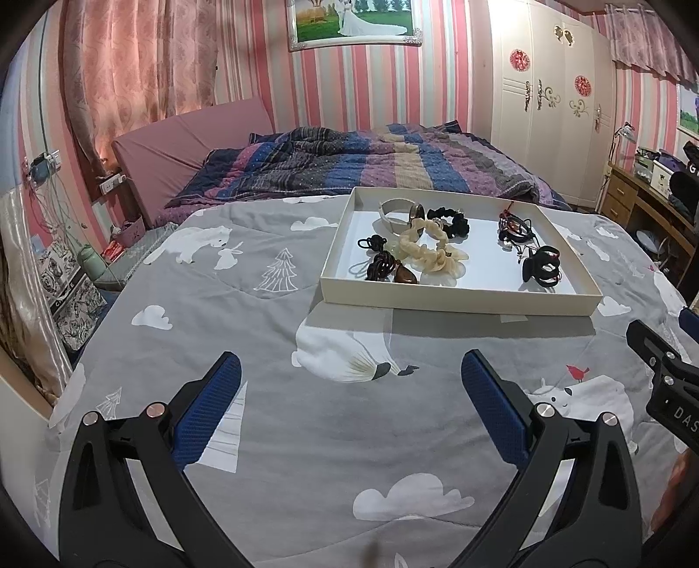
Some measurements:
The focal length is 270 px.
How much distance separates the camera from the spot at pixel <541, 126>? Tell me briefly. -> Close to 1.70 metres.
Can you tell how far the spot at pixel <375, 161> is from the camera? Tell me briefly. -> Depth: 1.37 metres.
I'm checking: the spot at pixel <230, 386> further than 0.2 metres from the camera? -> no
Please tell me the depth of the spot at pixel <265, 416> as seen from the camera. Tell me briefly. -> Estimated at 0.18 metres.
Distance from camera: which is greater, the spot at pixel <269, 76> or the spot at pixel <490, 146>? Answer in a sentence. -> That would be the spot at pixel <269, 76>.
